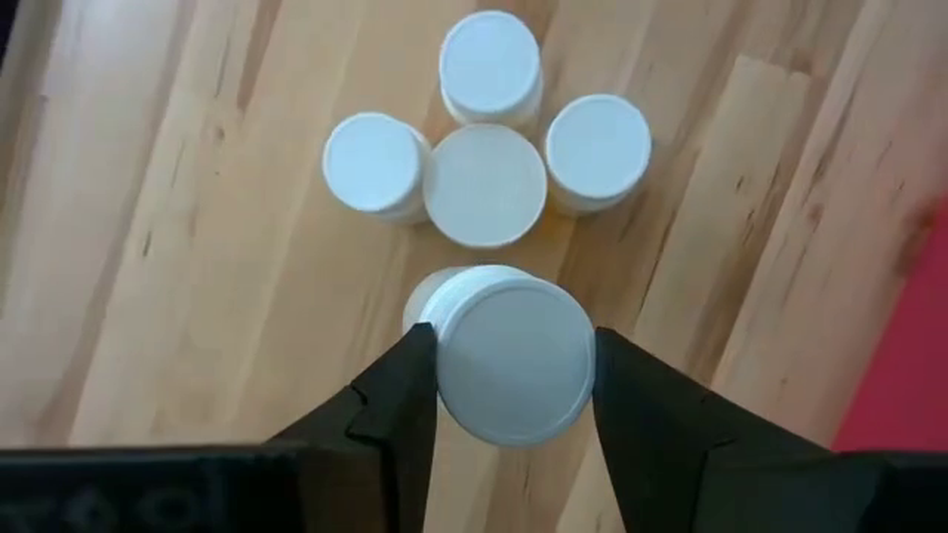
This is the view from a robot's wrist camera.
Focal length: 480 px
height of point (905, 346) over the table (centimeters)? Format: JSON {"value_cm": 1.9}
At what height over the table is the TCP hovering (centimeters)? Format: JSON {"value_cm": 12.9}
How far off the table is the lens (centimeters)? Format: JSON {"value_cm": 23.8}
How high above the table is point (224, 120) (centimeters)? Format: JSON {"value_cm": 0.0}
